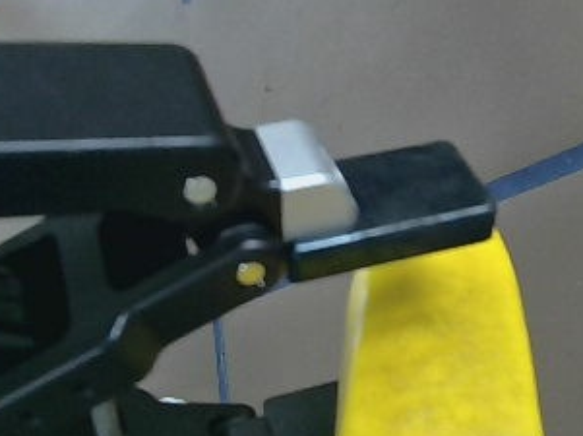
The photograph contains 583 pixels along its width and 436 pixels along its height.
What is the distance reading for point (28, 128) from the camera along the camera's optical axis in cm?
11.0

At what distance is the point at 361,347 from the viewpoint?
0.503 ft

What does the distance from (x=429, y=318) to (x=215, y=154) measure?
57 mm

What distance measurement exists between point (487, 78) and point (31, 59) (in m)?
0.29

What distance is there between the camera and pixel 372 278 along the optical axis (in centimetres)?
16.3

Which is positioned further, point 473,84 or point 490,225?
point 473,84

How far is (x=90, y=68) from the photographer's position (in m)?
0.12

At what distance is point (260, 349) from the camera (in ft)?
1.64

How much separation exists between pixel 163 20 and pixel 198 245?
1.715 feet

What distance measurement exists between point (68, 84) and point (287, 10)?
15.83 inches

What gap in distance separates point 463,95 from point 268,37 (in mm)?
164

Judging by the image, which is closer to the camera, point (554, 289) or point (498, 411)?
point (498, 411)

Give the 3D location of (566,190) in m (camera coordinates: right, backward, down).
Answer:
(0.107, -0.342, -0.011)

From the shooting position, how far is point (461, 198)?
14.4 cm

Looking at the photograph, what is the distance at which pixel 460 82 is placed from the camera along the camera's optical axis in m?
0.39

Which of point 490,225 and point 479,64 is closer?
point 490,225

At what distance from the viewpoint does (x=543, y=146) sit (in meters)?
0.35

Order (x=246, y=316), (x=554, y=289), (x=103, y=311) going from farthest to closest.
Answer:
(x=246, y=316) → (x=554, y=289) → (x=103, y=311)

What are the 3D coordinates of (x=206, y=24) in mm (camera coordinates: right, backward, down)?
(-54, -578, -124)

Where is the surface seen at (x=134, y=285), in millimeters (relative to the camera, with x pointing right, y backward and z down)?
(-23, -132, 10)

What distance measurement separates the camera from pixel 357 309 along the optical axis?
0.16m

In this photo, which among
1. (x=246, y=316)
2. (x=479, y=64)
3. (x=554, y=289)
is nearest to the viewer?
(x=554, y=289)
